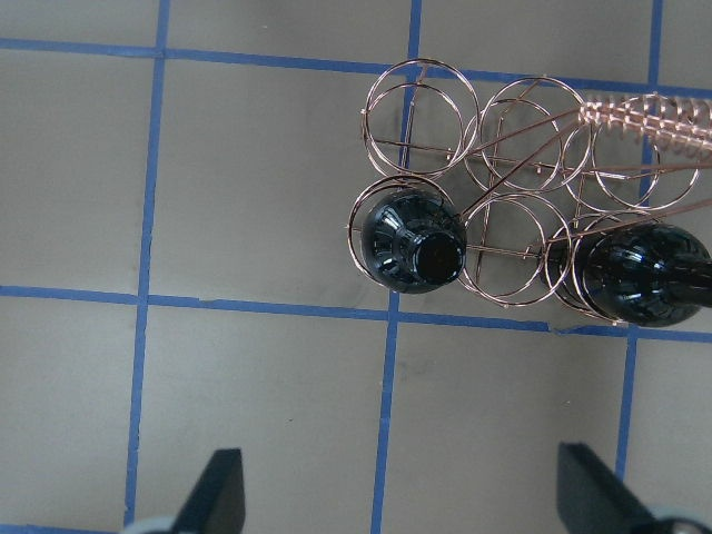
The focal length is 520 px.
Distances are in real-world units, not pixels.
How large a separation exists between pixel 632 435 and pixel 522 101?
34.7cm

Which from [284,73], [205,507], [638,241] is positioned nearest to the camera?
[205,507]

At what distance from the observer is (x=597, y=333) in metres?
0.510

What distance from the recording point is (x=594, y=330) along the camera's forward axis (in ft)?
1.672

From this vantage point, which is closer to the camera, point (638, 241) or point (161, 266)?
point (638, 241)

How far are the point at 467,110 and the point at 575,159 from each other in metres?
0.115

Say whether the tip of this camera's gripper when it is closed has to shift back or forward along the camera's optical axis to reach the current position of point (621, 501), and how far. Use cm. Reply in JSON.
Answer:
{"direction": "back", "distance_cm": 4.8}

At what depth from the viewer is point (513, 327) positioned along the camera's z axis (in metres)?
0.509

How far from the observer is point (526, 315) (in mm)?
509

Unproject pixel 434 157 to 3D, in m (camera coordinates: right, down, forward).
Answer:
(0.074, -0.106, 0.502)

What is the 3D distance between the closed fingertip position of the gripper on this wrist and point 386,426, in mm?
366

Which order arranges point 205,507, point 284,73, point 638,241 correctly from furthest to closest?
point 284,73
point 638,241
point 205,507

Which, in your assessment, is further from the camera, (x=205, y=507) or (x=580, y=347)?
(x=580, y=347)

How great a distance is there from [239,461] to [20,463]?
496mm

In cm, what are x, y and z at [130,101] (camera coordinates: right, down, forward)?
(-21.9, -15.9, 49.8)

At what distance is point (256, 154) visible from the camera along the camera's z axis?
1.642 ft

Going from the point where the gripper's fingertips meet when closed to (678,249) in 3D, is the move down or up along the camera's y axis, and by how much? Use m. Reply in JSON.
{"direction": "up", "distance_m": 0.069}

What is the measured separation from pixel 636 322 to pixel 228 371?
0.359m

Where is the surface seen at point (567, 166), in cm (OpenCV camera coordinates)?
(20.2, -9.7, 50.0)

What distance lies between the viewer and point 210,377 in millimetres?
508

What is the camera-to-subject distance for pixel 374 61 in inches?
19.61

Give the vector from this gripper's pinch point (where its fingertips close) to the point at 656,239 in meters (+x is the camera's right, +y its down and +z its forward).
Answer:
(0.187, -0.076, 0.184)

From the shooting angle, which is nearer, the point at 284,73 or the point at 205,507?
the point at 205,507

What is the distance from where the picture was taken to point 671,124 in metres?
0.181

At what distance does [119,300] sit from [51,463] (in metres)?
0.177

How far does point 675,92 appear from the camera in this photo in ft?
1.646

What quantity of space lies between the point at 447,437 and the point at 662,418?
0.706 ft
